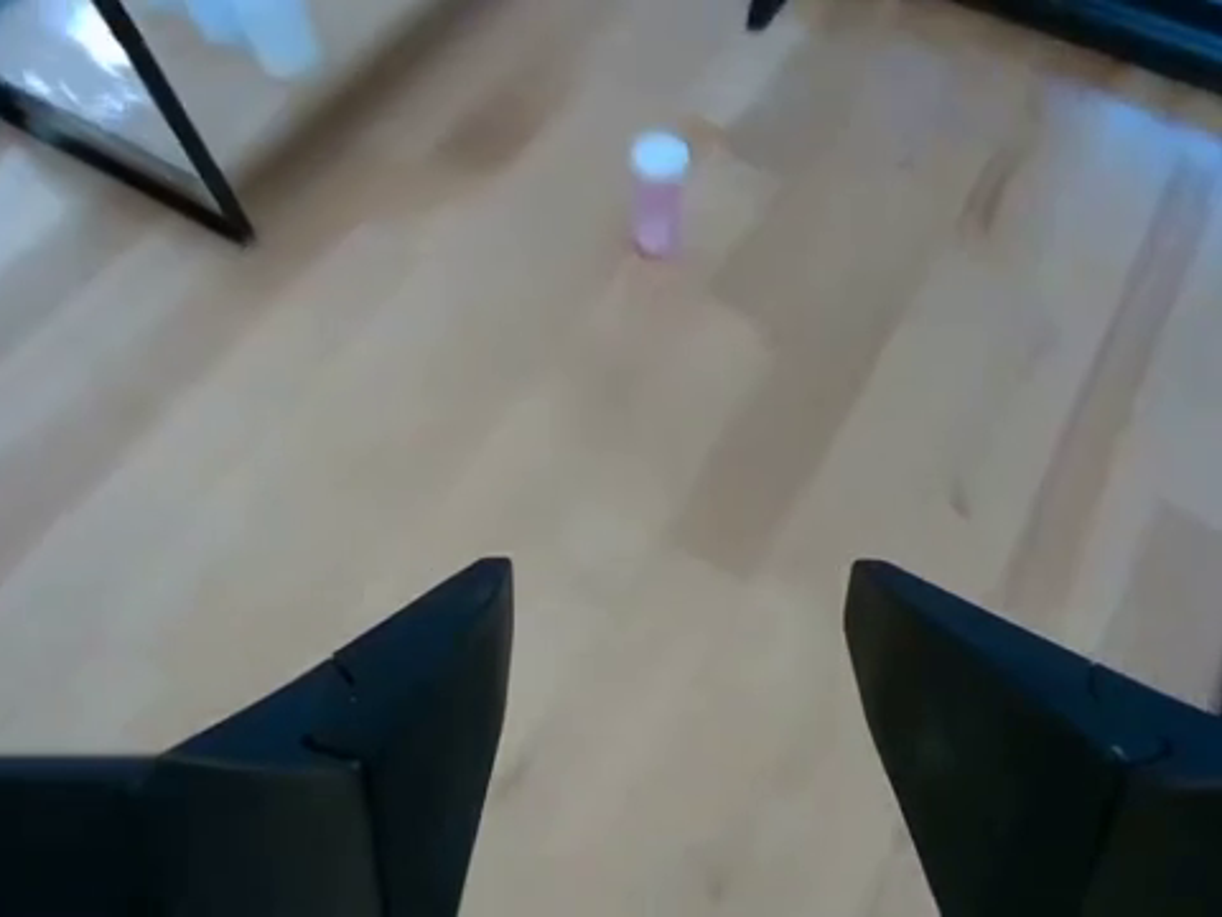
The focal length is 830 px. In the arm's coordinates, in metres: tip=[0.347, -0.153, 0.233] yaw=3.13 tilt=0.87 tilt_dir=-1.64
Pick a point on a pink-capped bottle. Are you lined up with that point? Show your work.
Pink-capped bottle: pixel (660, 154)
Where the gripper would land if it went straight down: (591, 826)
Error right in the image ≈ 0.028 m
Error up in the image ≈ 0.290 m
Image right, in the arm's axes = (cos(yaw), sin(yaw)) = (cos(3.13), sin(3.13)) = (-1.000, 0.012)
Image up, in the arm's axes = (-sin(yaw), cos(yaw)) = (-0.012, -1.000)
Move = error right · image right + error up · image up = 0.028 · (-1.000, 0.012) + 0.290 · (-0.012, -1.000) = (-0.031, -0.290) m
New position = tip + move = (0.347, -0.153) + (-0.031, -0.290) = (0.316, -0.443) m
Length of the move = √((-0.031)² + (-0.290)²) = 0.292 m
Lined up (within 0.02 m)? 0.292 ≥ 0.02, so no
